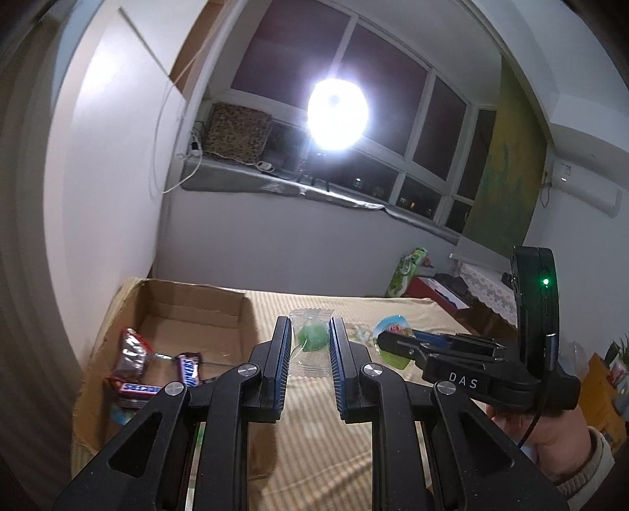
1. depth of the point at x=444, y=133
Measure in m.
1.81m
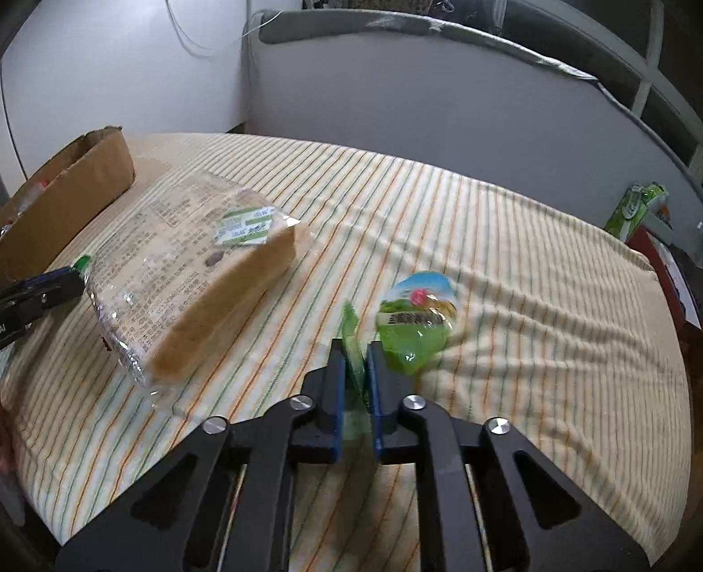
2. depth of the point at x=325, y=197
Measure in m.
0.20m
